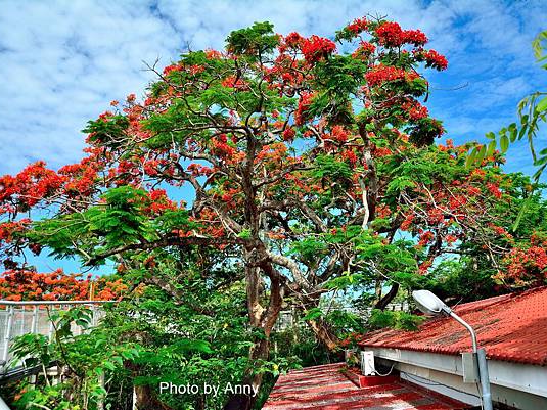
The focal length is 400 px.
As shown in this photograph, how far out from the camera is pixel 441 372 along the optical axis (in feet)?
18.1

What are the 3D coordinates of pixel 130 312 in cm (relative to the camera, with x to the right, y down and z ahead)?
(-397, 298, 1125)

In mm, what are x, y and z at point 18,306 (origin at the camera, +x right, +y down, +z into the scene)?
(-4874, 1939, 7808)

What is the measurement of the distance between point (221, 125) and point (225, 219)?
306 cm

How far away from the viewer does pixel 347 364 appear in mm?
9527

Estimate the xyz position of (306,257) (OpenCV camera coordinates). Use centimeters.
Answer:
(105, 166, 1279)

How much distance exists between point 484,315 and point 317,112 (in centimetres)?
578

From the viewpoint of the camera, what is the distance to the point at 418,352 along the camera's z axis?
5330 millimetres

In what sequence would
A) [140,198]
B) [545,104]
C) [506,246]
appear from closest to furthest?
[545,104] < [140,198] < [506,246]

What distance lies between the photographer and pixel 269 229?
15.5 meters

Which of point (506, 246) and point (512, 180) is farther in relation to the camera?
point (512, 180)

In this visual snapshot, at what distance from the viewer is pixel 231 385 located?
408 inches

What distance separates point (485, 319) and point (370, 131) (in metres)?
7.46

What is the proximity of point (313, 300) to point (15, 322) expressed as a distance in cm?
685

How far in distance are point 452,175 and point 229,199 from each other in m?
6.56

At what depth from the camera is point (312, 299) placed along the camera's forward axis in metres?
10.9

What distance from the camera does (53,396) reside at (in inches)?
201

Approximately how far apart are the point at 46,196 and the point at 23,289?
13.8 ft

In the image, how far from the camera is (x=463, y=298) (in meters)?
13.0

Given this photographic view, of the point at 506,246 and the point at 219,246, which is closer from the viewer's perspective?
the point at 506,246

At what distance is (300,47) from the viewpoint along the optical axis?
10659 millimetres

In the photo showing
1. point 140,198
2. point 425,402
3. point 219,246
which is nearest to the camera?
point 425,402

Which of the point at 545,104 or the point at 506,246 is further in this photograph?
the point at 506,246
